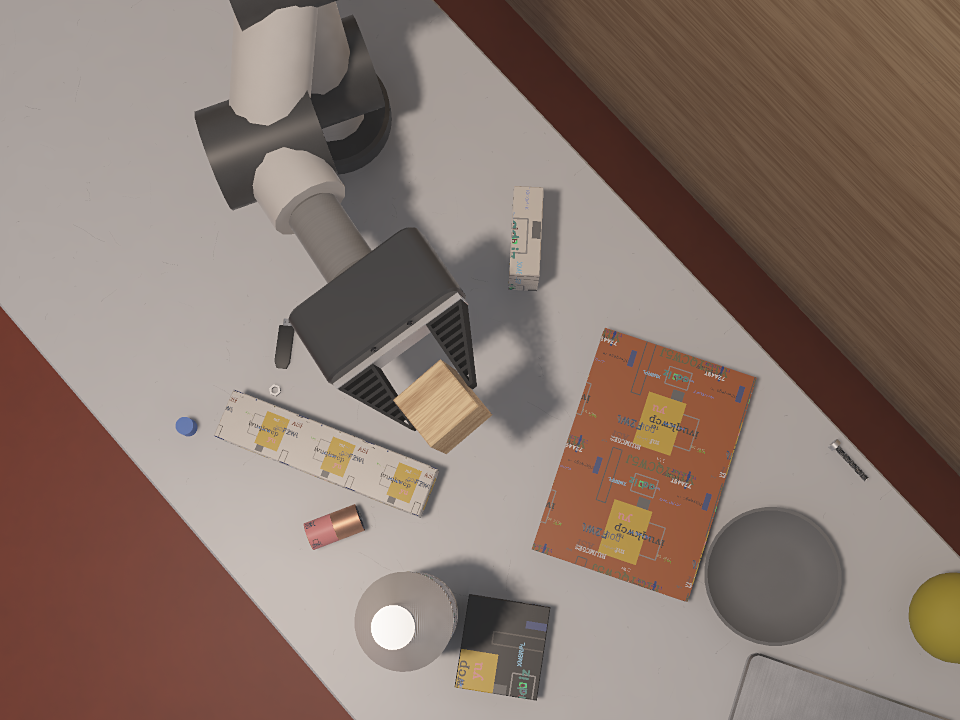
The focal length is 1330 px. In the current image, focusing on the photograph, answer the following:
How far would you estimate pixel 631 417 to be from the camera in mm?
1217

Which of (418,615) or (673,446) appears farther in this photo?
(673,446)

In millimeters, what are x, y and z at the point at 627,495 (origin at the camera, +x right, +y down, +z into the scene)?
(134, 123, 1205)

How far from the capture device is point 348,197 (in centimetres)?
127.1

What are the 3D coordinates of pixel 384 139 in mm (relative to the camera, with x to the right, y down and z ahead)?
(-91, -210, 1262)

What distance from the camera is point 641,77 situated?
1767 millimetres

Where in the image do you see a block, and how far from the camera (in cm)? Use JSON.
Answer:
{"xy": [442, 407], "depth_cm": 97.3}

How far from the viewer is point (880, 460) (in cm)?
188.2

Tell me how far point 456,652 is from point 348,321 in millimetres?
365

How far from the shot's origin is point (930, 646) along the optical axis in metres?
1.151

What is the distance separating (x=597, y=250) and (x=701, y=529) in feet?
0.915

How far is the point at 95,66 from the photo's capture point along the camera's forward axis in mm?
1293

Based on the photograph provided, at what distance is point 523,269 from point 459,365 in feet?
0.718

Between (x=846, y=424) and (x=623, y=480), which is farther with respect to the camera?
(x=846, y=424)

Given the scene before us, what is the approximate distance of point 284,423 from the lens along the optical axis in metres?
1.196

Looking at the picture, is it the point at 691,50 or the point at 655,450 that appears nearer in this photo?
the point at 655,450

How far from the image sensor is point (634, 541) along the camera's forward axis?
1.199m

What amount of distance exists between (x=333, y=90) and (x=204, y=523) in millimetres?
411
